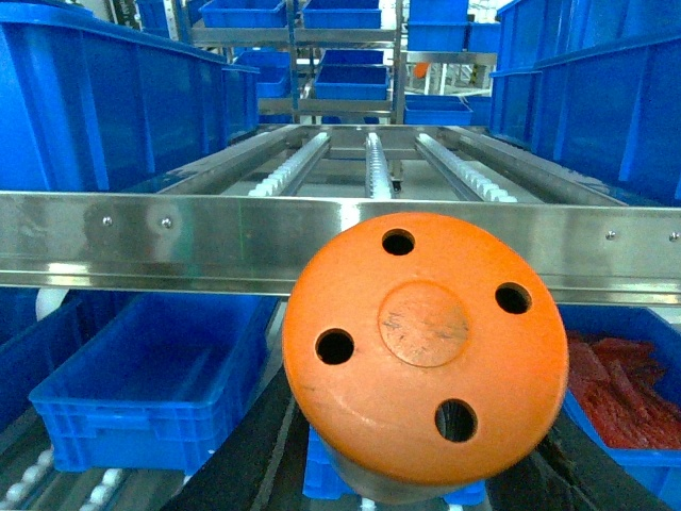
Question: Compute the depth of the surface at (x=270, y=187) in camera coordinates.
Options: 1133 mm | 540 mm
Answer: 540 mm

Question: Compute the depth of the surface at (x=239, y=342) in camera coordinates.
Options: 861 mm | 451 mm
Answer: 861 mm

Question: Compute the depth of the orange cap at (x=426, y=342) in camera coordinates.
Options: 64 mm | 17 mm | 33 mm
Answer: 64 mm

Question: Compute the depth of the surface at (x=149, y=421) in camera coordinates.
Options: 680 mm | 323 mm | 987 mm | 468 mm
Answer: 680 mm

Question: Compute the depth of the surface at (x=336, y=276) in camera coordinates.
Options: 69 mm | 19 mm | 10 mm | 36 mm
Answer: 69 mm

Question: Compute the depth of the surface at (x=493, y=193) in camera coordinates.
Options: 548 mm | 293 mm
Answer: 548 mm

